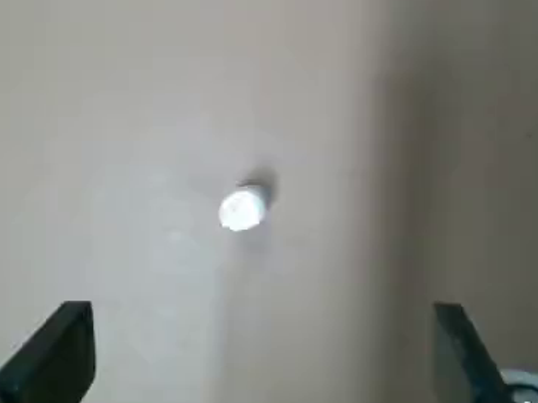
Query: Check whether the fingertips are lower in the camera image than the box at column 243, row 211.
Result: yes
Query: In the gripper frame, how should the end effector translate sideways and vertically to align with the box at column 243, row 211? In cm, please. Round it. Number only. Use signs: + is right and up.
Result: -4, -7
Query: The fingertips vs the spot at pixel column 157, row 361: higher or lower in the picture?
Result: higher
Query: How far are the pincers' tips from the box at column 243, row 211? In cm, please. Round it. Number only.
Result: 35
